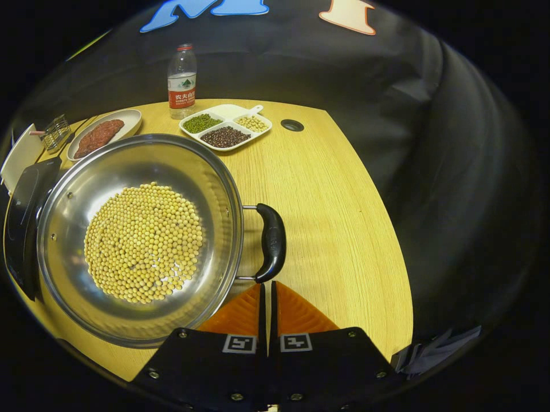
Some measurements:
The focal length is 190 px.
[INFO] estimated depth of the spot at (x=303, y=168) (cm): 30.2
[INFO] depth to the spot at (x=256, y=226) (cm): 22.2
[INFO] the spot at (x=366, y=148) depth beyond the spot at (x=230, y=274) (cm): 44.5
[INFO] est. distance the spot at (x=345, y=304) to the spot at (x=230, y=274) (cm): 15.0
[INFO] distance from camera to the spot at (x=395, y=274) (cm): 21.2
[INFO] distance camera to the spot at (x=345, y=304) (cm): 18.0
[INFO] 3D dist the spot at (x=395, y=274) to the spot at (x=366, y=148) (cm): 52.1
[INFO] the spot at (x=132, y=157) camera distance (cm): 18.1
